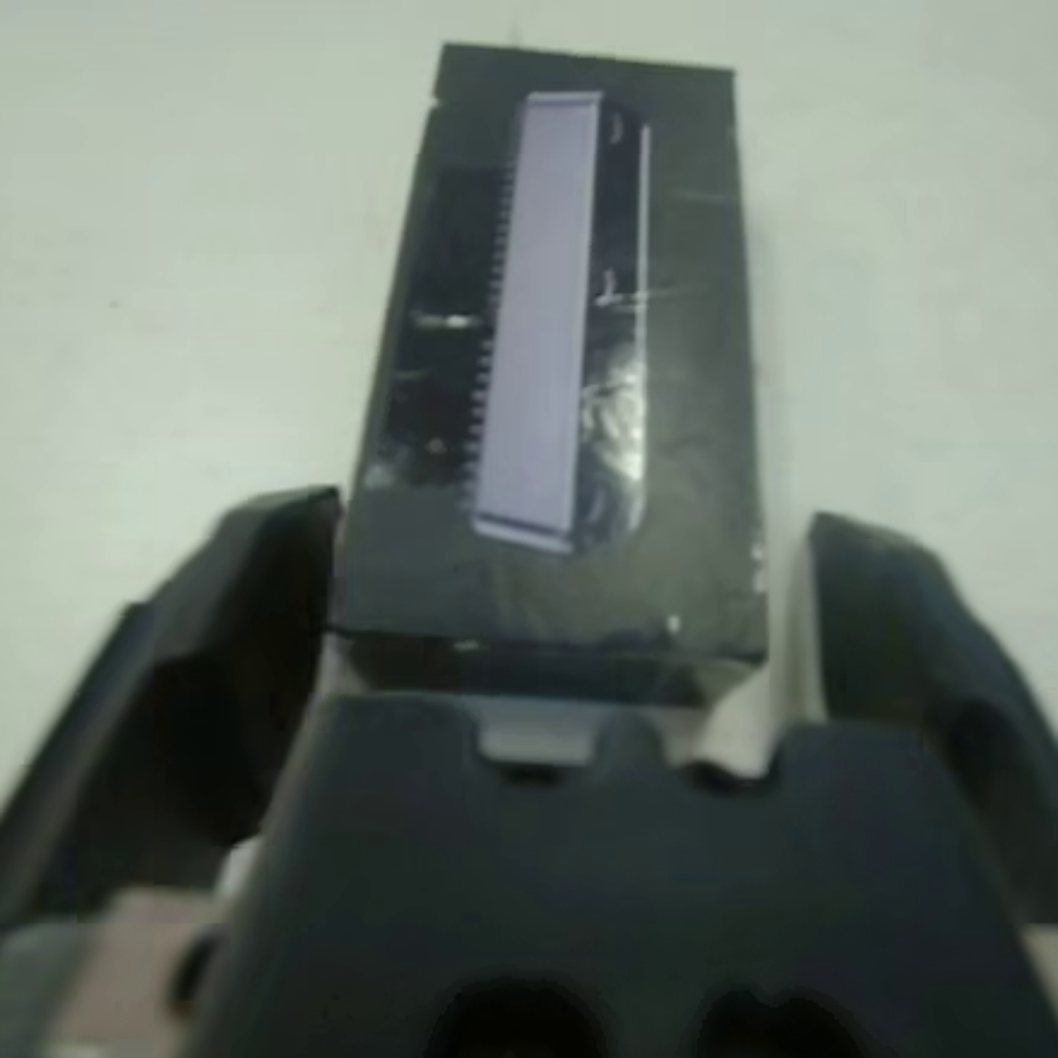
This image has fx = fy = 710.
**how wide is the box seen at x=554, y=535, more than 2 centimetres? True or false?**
true

